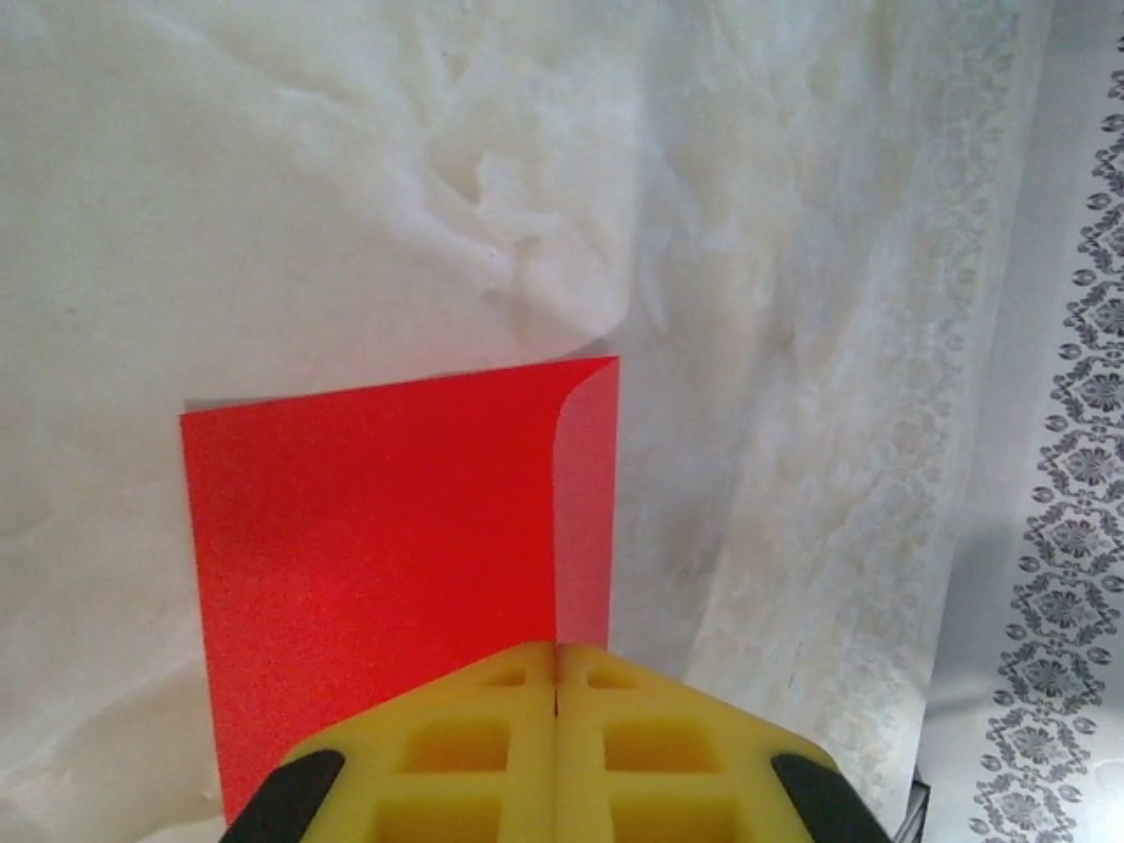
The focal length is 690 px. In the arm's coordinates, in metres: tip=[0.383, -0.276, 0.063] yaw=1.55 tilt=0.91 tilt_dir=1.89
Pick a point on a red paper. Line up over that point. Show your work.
Red paper: at (396, 534)
Going straight down, the gripper lands at: (413, 614)
Error right in the picture ≈ -0.001 m
Error up in the picture ≈ 0.013 m
Picture right, in the arm's axes = (cos(yaw), sin(yaw)) = (cos(1.55), sin(1.55)) = (0.021, 1.000)
Picture up, in the arm's axes = (-sin(yaw), cos(yaw)) = (-1.000, 0.021)
Move = error right × picture right + error up × picture up = -0.001 × (0.021, 1.000) + 0.013 × (-1.000, 0.021) = (-0.013, -0.001) m
New position = tip + move = (0.383, -0.276) + (-0.013, -0.001) = (0.370, -0.277) m
Length of the move = √((-0.013)² + (-0.001)²) = 0.013 m
Already lined up (within 0.02 m)? 0.013 < 0.02, so yes
